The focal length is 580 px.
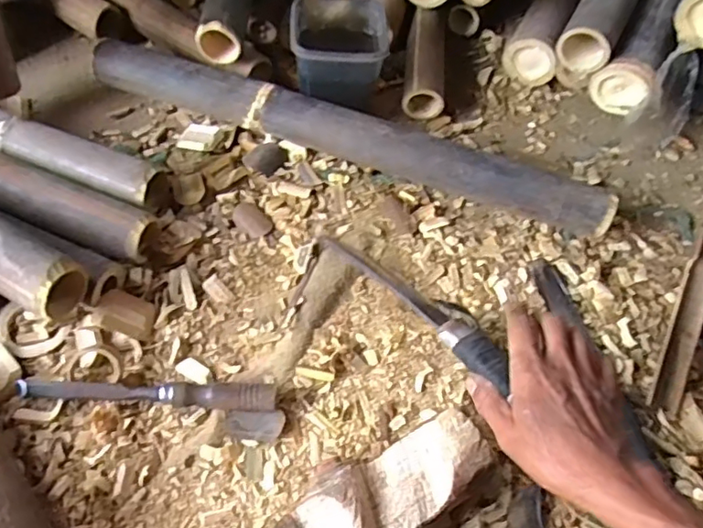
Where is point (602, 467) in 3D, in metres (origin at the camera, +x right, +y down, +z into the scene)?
(0.171, 0.138, 0.402)

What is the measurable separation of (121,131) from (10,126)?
5.07 inches

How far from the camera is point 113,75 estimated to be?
0.734m

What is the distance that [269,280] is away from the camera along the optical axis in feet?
2.072

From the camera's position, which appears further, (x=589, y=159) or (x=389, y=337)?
(x=589, y=159)

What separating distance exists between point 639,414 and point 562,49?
43.2 cm

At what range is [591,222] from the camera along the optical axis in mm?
645

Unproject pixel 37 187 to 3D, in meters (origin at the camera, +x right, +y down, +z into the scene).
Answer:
(-0.331, -0.081, 0.605)

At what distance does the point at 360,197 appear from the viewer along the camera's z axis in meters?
0.693

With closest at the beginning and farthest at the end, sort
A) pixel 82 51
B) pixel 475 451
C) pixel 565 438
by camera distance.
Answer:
pixel 565 438 < pixel 475 451 < pixel 82 51

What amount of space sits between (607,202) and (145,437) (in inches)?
20.98

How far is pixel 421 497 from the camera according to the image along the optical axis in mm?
484

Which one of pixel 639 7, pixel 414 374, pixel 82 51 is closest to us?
pixel 414 374

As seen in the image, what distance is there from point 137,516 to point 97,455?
65mm

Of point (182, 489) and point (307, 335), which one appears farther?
point (307, 335)

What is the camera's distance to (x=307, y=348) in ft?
1.934

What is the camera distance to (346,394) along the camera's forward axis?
0.573 meters

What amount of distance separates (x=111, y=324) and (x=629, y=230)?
0.594m

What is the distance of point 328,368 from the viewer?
577 millimetres

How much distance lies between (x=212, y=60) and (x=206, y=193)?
0.183 metres

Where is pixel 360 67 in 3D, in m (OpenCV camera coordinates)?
(0.010, -0.229, 0.680)

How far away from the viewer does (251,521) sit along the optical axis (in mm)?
509

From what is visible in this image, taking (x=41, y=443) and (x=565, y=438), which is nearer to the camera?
(x=565, y=438)
